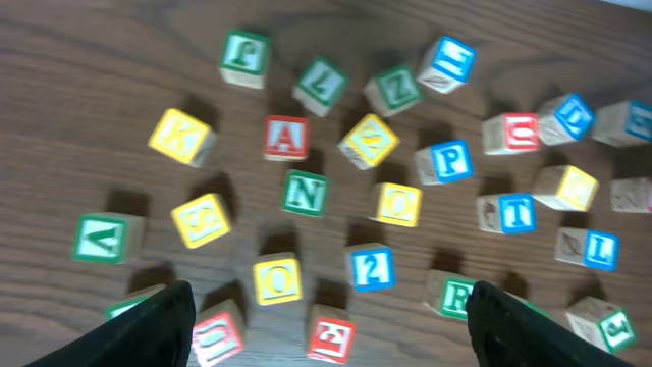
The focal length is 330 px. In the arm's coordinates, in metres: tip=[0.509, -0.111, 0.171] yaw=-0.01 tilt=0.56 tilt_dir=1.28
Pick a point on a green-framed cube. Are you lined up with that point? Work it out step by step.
Green-framed cube: at (248, 46)
Where the gripper would land: (288, 243)
Error right in the image ≈ -0.034 m
Error up in the image ≈ 0.143 m
Image right, in the arm's axes = (cos(yaw), sin(yaw)) = (cos(-0.01), sin(-0.01)) = (1.000, -0.010)
Image up, in the arm's axes = (-sin(yaw), cos(yaw)) = (0.010, 1.000)
Move = error right * image right + error up * image up = -0.034 * (1.000, -0.010) + 0.143 * (0.010, 1.000) = (-0.033, 0.143) m
New position = tip + move = (0.509, -0.111) + (-0.033, 0.143) = (0.476, 0.032) m
Length of the move = sqrt((-0.033)^2 + 0.143^2) = 0.147 m
Lined up (within 0.02 m)? 0.147 >= 0.02, so no
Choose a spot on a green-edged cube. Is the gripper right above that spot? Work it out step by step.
Green-edged cube: at (320, 87)
Where the gripper would land: (288, 243)
Error right in the image ≈ 0.019 m
Error up in the image ≈ 0.116 m
Image right, in the arm's axes = (cos(yaw), sin(yaw)) = (cos(-0.01), sin(-0.01)) = (1.000, -0.010)
Image up, in the arm's axes = (-sin(yaw), cos(yaw)) = (0.010, 1.000)
Move = error right * image right + error up * image up = 0.019 * (1.000, -0.010) + 0.116 * (0.010, 1.000) = (0.020, 0.116) m
New position = tip + move = (0.509, -0.111) + (0.020, 0.116) = (0.529, 0.005) m
Length of the move = sqrt(0.020^2 + 0.116^2) = 0.118 m
Lined up (within 0.02 m)? 0.118 >= 0.02, so no
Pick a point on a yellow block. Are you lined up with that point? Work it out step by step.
Yellow block: at (200, 218)
Where the gripper would land: (288, 243)
Error right in the image ≈ -0.062 m
Error up in the image ≈ 0.019 m
Image right, in the arm's axes = (cos(yaw), sin(yaw)) = (cos(-0.01), sin(-0.01)) = (1.000, -0.010)
Image up, in the arm's axes = (-sin(yaw), cos(yaw)) = (0.010, 1.000)
Move = error right * image right + error up * image up = -0.062 * (1.000, -0.010) + 0.019 * (0.010, 1.000) = (-0.062, 0.020) m
New position = tip + move = (0.509, -0.111) + (-0.062, 0.020) = (0.447, -0.091) m
Length of the move = sqrt((-0.062)^2 + 0.020^2) = 0.065 m
Lined up (within 0.02 m)? 0.065 >= 0.02, so no
